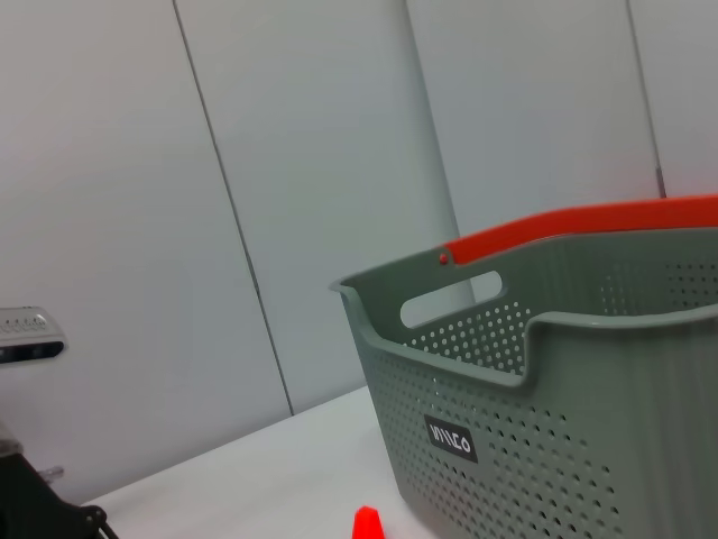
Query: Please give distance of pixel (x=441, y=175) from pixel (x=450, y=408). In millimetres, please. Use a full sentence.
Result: A straight line from pixel (x=441, y=175) to pixel (x=450, y=408) would be 594 millimetres long.
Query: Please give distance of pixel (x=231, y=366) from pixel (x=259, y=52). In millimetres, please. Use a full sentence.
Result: A straight line from pixel (x=231, y=366) to pixel (x=259, y=52) would be 398 millimetres long.
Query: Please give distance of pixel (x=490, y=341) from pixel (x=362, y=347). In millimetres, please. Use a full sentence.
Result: A straight line from pixel (x=490, y=341) to pixel (x=362, y=347) would be 166 millimetres long.
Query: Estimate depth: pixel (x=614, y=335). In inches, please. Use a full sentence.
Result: Looking through the camera, pixel (x=614, y=335) is about 10.7 inches away.
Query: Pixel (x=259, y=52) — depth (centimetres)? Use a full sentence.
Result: The distance between the lens and pixel (x=259, y=52) is 85.4 centimetres.
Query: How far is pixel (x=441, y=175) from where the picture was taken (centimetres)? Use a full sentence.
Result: Pixel (x=441, y=175) appears at a camera distance of 96.0 centimetres.
